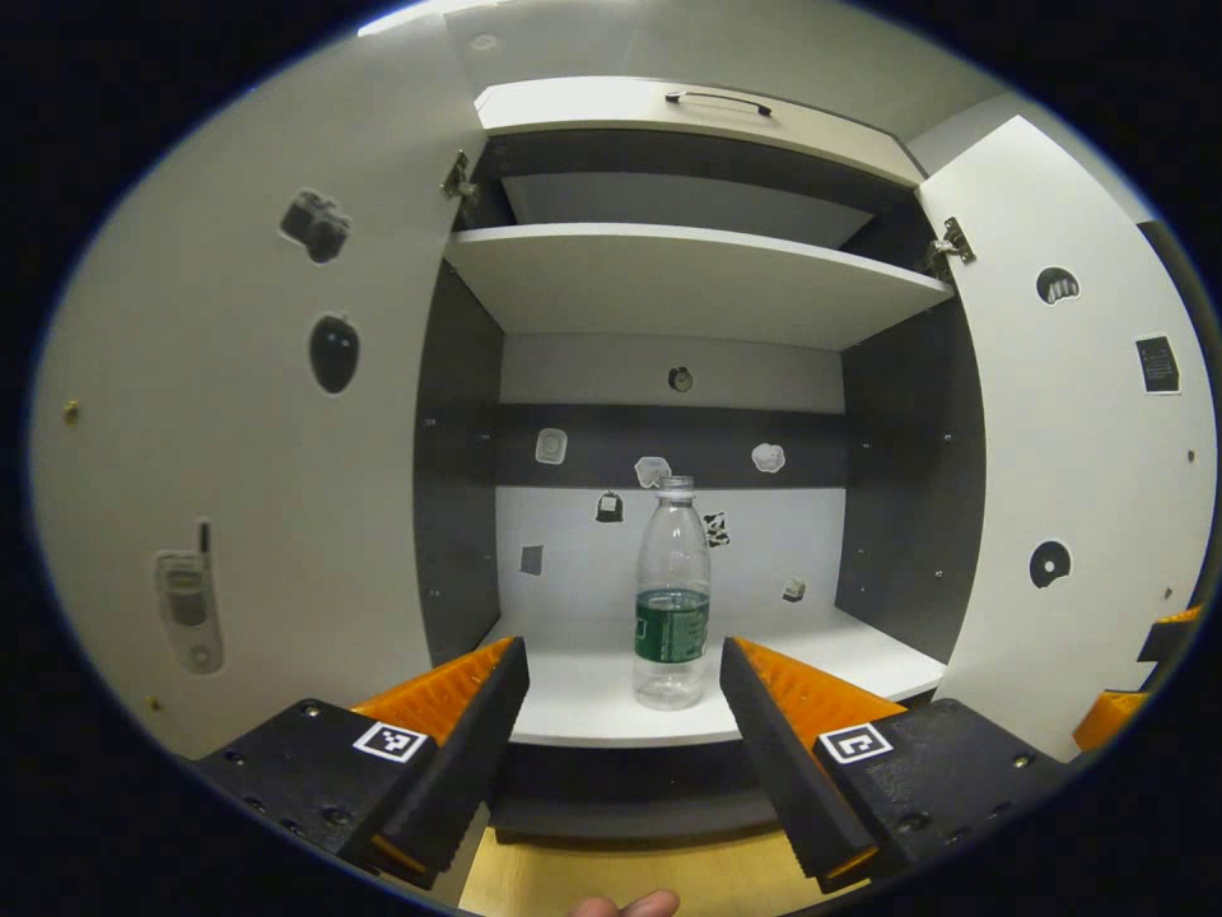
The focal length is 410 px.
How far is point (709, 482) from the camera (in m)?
0.52
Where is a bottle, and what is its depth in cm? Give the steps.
Pixel: (671, 590)
Opposite edges: (636, 591), (709, 594)
Size in pixels = √((709 - 636)² + (594 - 591)²) = 73 px
Physical size ≈ 5.6 cm
Depth = focal length × physical size / size in pixels = 410 × 5.6 / 73 = 31.5 cm
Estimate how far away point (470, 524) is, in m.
0.41
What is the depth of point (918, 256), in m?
0.31
